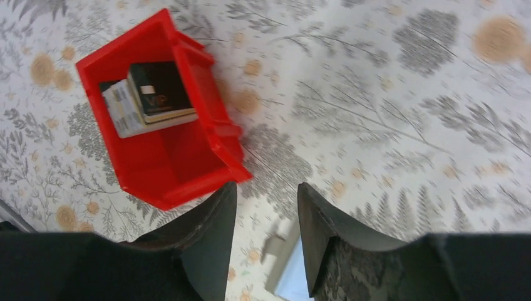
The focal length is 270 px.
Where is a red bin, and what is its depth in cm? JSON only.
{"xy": [176, 162], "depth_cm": 34.3}
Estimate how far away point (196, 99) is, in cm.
24.4
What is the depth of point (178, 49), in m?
0.246
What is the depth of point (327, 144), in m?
0.295
